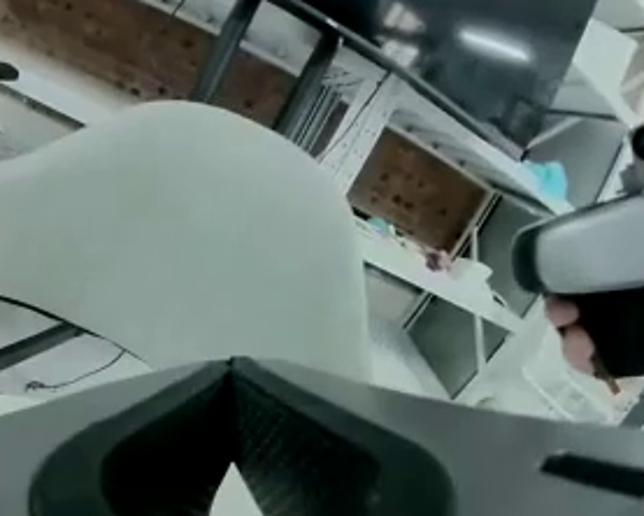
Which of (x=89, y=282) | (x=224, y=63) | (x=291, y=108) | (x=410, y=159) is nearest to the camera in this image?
(x=89, y=282)

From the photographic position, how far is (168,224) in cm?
30.0

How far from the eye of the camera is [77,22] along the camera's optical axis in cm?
98.5

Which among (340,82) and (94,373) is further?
(340,82)

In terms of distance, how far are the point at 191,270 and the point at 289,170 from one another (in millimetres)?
131

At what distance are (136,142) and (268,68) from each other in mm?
1244

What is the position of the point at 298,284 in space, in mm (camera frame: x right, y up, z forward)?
(-19, -23, 305)

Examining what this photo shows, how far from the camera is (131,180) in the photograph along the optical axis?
279 millimetres

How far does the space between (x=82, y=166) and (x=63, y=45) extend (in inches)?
54.01

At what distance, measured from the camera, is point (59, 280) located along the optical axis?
0.273 m

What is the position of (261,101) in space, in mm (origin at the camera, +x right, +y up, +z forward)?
(-235, 660, 1363)

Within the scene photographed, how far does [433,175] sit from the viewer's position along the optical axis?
1.653 metres

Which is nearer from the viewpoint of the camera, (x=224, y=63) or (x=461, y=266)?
(x=224, y=63)

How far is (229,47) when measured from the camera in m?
0.605

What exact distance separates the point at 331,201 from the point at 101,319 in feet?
0.825

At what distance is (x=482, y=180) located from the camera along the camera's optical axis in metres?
1.679

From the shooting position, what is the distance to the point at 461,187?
1702mm

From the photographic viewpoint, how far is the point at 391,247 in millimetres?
1086

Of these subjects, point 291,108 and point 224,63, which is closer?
point 224,63

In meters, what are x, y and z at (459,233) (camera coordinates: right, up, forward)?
(0.696, 0.110, 1.803)

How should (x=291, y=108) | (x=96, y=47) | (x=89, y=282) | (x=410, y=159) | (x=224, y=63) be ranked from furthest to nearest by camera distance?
1. (x=410, y=159)
2. (x=96, y=47)
3. (x=291, y=108)
4. (x=224, y=63)
5. (x=89, y=282)

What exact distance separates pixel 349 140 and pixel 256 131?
57.3cm

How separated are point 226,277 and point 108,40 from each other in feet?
4.537
